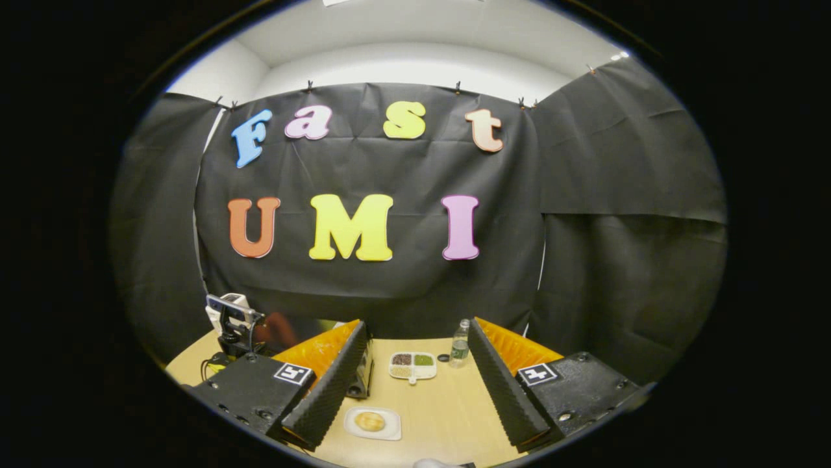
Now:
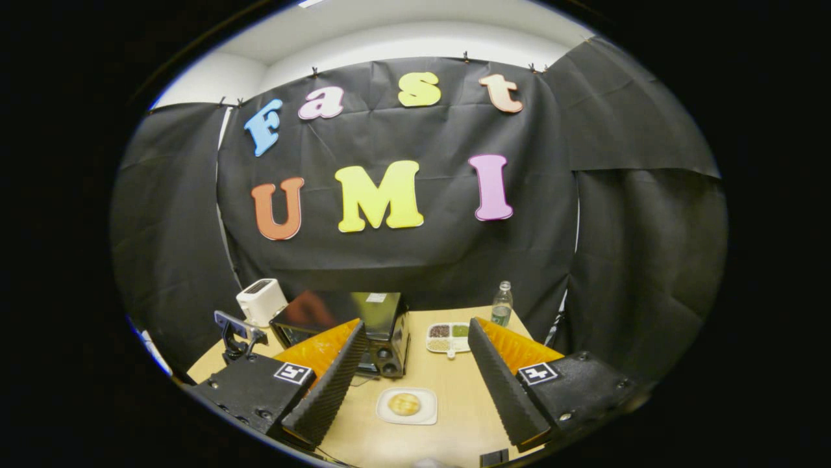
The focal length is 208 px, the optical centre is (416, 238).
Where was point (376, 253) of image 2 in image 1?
[343, 282]
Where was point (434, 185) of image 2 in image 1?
[405, 222]
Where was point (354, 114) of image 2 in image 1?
[338, 140]
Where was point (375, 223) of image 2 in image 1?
[345, 254]
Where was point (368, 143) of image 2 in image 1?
[347, 172]
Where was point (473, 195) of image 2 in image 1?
[442, 235]
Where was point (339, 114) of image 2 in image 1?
[323, 137]
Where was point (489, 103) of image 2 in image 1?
[471, 140]
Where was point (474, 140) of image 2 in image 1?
[450, 178]
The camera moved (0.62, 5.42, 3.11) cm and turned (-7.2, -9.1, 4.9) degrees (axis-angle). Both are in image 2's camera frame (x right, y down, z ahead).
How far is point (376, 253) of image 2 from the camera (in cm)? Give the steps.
In image 1: (343, 282)
Lens distortion: too large to triangulate
Estimated depth ≈ 82.6 cm
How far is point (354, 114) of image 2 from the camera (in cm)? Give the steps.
In image 1: (338, 140)
Lens distortion: too large to triangulate
Estimated depth ≈ 75.5 cm
